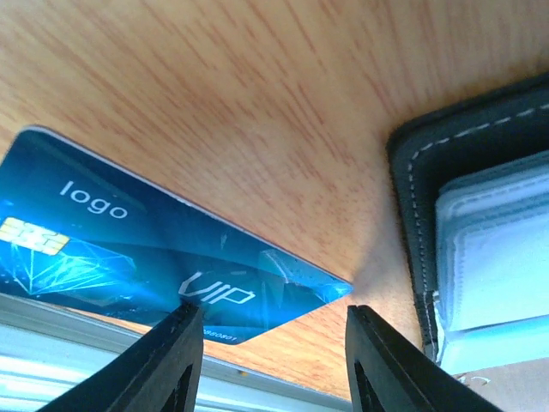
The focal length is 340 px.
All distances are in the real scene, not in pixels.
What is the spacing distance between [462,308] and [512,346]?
0.056 meters

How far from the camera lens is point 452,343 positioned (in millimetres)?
108

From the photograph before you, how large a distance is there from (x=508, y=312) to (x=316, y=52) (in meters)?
0.088

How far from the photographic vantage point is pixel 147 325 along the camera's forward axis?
10.1cm

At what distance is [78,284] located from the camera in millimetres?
77

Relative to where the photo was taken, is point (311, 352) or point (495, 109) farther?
point (311, 352)

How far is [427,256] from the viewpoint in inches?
3.03

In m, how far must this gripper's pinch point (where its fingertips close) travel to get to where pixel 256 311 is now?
0.007

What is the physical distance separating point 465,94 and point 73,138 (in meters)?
0.059

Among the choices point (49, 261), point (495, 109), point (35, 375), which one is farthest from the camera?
point (35, 375)

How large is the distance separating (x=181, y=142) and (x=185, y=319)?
5.0 centimetres

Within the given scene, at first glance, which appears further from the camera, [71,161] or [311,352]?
[311,352]

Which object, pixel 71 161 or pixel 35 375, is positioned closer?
pixel 71 161

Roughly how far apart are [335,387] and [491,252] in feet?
0.526

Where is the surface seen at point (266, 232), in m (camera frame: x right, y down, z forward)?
(-0.001, 0.006, 0.072)

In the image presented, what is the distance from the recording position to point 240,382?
198 millimetres

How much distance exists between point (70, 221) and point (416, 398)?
0.223 ft

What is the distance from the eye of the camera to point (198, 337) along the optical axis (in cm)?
9.7

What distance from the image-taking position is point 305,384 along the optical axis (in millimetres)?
178

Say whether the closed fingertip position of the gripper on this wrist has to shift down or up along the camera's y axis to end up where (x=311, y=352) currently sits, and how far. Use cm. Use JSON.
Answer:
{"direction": "down", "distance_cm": 2.8}

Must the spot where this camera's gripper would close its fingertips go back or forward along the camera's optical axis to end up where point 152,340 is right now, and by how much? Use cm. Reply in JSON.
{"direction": "back", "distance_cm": 2.5}

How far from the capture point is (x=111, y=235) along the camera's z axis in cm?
6.7

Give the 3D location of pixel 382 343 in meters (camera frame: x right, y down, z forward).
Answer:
(0.023, 0.030, 0.071)

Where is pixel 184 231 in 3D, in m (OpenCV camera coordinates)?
(-0.018, 0.006, 0.068)

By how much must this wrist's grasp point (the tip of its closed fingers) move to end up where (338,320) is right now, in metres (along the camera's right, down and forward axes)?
(0.022, 0.006, 0.019)

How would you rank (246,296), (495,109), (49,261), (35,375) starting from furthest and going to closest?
(35,375), (246,296), (49,261), (495,109)

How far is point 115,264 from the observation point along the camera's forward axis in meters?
0.074
